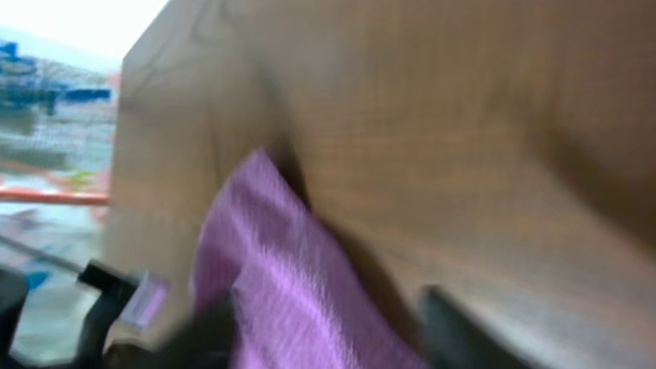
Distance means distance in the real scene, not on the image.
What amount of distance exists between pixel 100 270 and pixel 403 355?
249 millimetres

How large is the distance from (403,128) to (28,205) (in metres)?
1.125

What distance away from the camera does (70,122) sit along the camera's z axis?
94.4cm

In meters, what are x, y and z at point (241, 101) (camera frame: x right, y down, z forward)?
(-0.080, -0.076, 0.318)

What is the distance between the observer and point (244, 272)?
0.901ft

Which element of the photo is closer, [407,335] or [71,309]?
[407,335]

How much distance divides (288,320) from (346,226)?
80 millimetres

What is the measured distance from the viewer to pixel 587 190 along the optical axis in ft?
0.384

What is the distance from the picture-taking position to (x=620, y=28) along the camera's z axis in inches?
4.48

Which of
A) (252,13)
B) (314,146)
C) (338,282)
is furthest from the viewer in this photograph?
(252,13)

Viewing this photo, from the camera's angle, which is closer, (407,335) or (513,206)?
(513,206)

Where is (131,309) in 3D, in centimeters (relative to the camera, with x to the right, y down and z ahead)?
(-15.0, 9.6, 26.3)

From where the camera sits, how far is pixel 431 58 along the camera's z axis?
0.550 feet

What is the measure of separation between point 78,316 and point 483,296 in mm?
1238

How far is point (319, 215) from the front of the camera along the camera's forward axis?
0.222m

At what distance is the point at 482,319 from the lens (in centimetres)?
7.2

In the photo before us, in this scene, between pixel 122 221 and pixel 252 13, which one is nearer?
pixel 252 13

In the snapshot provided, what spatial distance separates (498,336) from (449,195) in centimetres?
9.6

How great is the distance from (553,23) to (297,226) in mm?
165

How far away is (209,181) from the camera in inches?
14.15

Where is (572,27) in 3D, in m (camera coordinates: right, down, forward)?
(0.087, -0.056, 0.124)

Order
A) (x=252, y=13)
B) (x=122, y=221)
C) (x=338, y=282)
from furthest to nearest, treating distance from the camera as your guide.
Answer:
1. (x=122, y=221)
2. (x=252, y=13)
3. (x=338, y=282)

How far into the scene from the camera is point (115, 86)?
99.0cm
